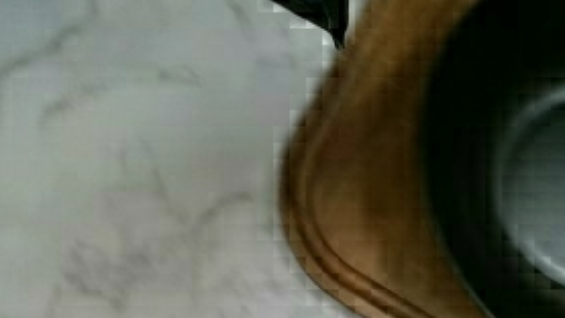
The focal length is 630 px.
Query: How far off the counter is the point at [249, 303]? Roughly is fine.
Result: 0 centimeters
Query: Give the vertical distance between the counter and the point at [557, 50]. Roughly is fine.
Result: 4 centimeters
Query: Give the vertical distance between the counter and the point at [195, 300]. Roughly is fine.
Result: 0 centimeters
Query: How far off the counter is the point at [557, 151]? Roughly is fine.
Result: 2 centimeters
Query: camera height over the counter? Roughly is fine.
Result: 30 centimeters
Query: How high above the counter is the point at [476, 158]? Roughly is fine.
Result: 3 centimeters
